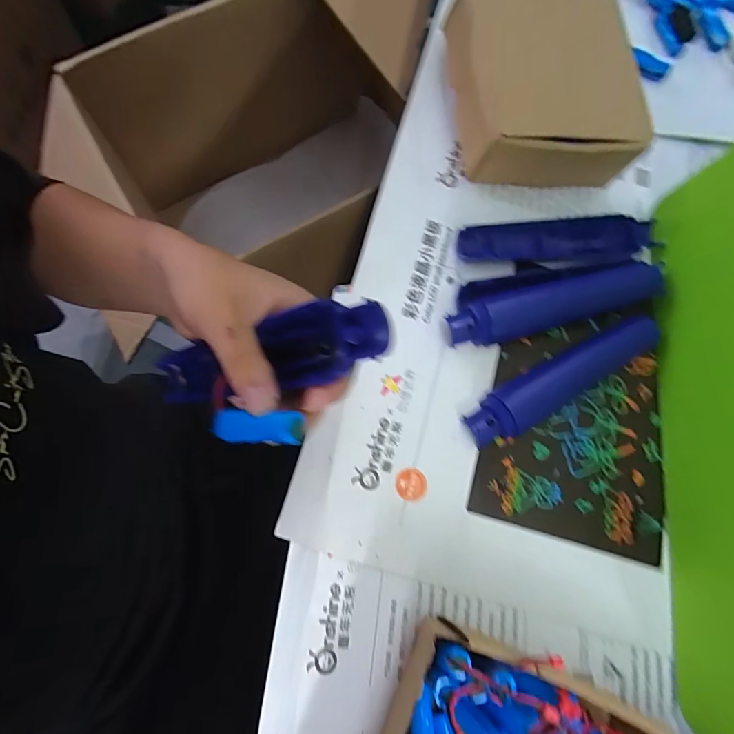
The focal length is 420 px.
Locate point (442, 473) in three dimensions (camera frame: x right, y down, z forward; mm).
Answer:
(55, 79, 309)

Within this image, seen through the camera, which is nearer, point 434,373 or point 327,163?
point 434,373

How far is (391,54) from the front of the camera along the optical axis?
0.785m

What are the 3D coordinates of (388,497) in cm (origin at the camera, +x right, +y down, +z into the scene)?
(1.4, 9.4, 29.8)

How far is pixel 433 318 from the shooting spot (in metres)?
0.340

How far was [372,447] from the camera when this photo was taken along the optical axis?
306 mm

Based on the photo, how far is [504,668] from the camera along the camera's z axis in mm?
232

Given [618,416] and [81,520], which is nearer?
[618,416]

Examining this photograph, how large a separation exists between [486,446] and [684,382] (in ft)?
0.683

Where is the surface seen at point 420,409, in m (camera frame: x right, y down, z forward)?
(0.040, 0.032, 0.319)

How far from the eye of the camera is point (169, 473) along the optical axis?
0.403m

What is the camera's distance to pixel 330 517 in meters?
0.291

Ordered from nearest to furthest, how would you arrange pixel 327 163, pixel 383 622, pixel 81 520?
pixel 383 622
pixel 81 520
pixel 327 163

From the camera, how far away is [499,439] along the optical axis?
31.8 cm

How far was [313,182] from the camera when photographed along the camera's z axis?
0.813 meters

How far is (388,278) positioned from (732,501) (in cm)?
34.8

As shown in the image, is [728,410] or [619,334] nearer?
[619,334]

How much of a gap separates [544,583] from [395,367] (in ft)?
0.605

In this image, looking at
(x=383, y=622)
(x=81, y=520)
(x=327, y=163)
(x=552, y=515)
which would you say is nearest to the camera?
(x=383, y=622)

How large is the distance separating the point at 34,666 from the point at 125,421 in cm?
20.5

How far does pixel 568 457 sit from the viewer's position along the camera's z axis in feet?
1.054

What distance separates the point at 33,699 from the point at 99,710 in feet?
0.162

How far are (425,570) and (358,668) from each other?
2.96 inches
